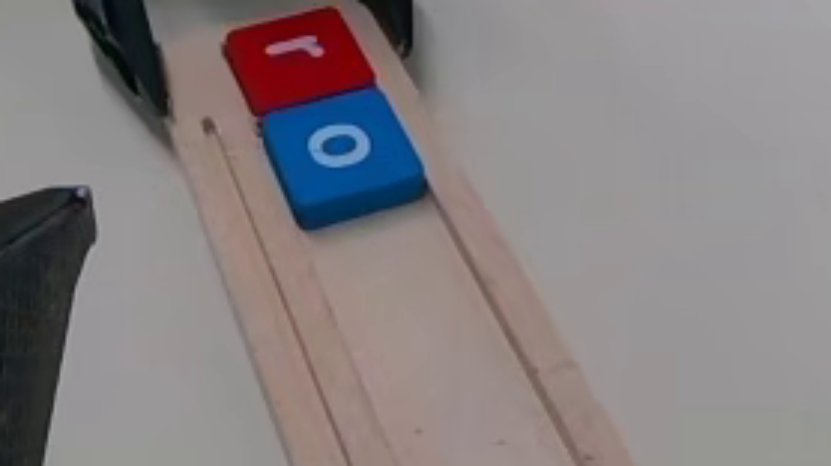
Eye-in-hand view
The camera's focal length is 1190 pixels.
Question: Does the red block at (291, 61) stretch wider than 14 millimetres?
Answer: yes

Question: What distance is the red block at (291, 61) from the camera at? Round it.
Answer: 30 centimetres

